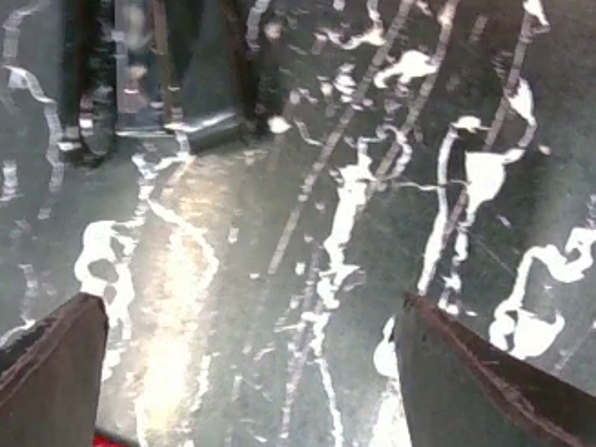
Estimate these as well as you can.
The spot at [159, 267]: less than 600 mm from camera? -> Yes.
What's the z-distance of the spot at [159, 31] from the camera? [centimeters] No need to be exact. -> Estimated at 26 cm.
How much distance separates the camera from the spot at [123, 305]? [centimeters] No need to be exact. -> That's 30 cm.
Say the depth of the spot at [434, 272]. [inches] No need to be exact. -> 11 in.
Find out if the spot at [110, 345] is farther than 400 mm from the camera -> No.
